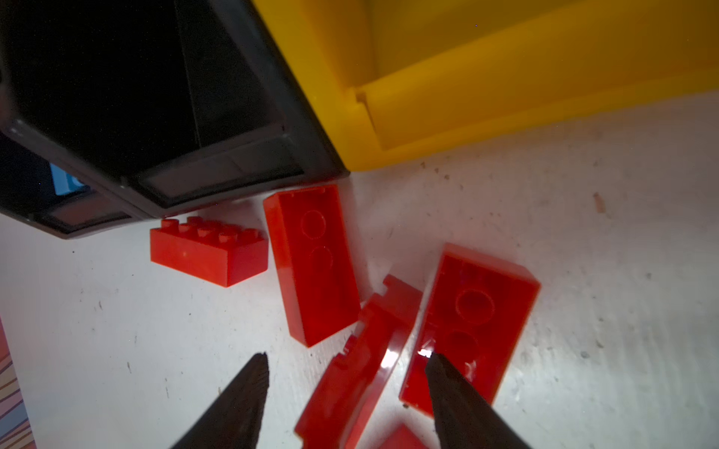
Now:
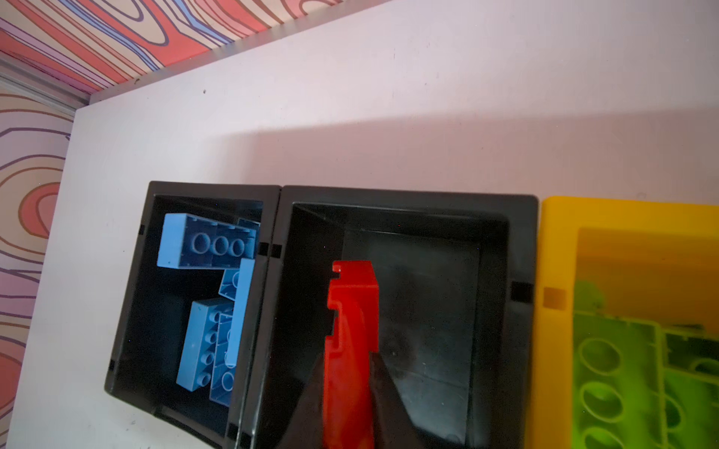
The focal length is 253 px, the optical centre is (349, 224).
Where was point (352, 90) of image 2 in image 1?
out of view
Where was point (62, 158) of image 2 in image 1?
out of view
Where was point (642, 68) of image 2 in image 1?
out of view
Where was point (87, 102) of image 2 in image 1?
out of view
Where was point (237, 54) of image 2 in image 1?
out of view
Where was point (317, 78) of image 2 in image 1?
out of view
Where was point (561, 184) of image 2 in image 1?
out of view
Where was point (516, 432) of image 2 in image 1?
moved
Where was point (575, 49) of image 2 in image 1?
out of view
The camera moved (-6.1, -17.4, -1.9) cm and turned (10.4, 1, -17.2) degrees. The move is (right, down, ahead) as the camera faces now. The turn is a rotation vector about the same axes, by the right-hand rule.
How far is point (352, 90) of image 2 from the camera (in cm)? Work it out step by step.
Match in image 1: out of view, so can't triangulate
Depth by eye: about 23.2 cm
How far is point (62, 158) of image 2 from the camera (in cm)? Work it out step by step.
Match in image 1: out of view, so can't triangulate
Depth by eye: about 44.0 cm
